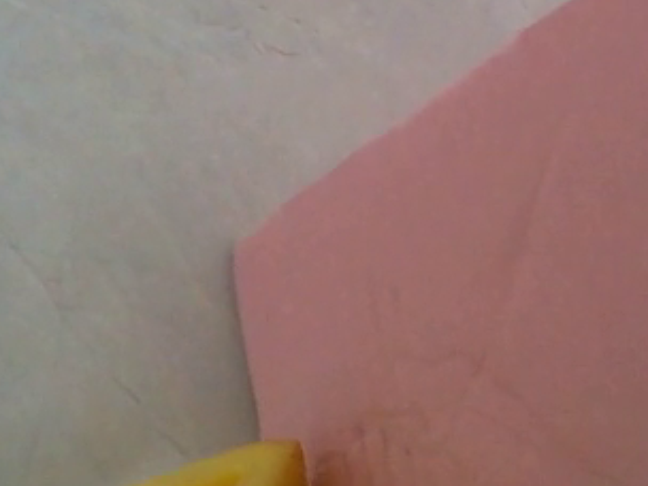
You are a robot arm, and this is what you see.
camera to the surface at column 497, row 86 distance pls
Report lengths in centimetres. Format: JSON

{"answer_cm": 7.1}

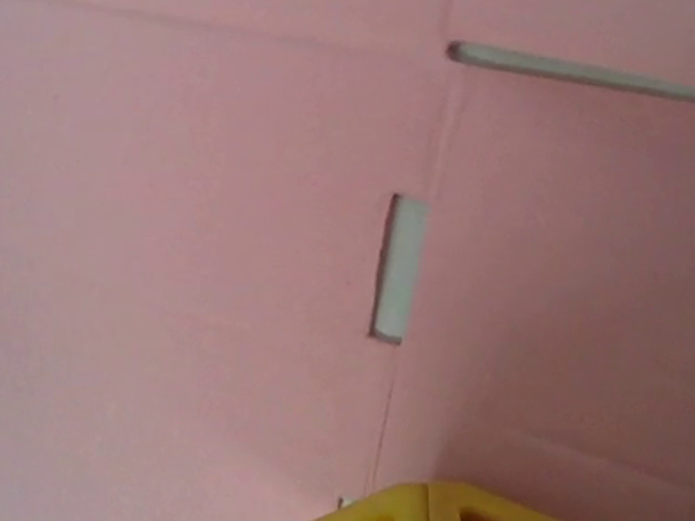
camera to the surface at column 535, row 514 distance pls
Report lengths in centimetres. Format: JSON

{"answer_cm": 7.7}

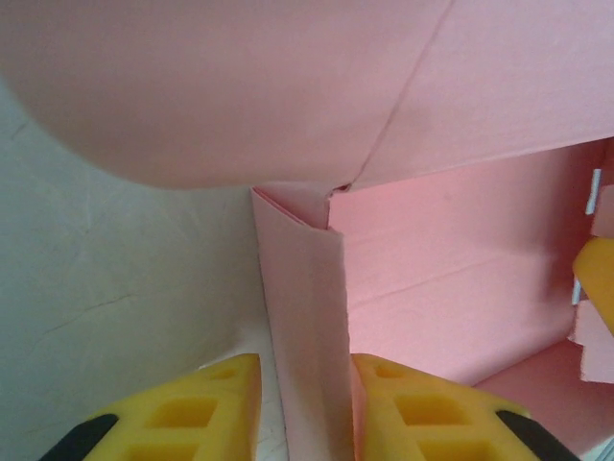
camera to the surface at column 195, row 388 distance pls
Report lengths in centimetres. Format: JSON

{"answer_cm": 7.2}

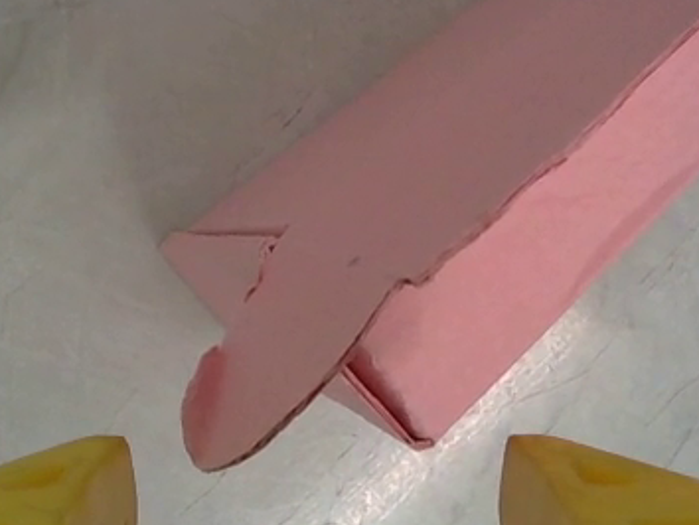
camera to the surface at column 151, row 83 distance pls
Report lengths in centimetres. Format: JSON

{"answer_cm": 20.8}

